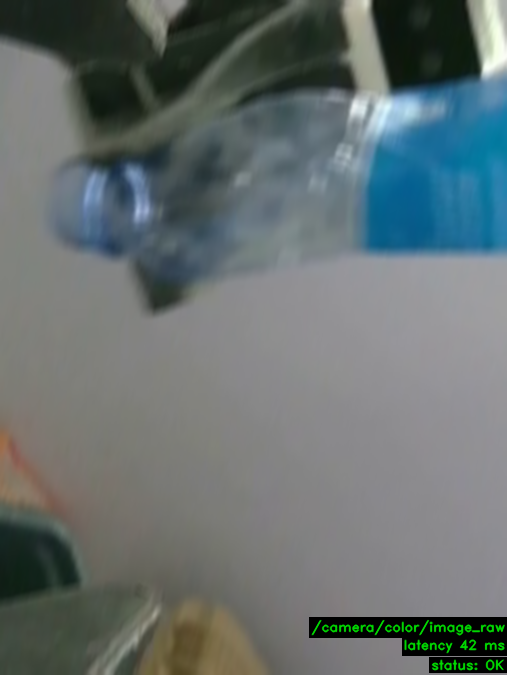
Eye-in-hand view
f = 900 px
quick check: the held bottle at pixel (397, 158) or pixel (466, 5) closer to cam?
The held bottle at pixel (397, 158).
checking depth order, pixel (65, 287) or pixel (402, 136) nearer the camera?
Pixel (402, 136).
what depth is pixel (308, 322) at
About 89.7 cm.
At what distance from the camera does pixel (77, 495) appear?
About 99.3 cm.
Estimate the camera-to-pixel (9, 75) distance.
About 86.7 cm.
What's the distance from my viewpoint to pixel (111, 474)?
About 97.9 cm.
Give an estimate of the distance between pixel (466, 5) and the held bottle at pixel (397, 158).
About 13.7 cm.
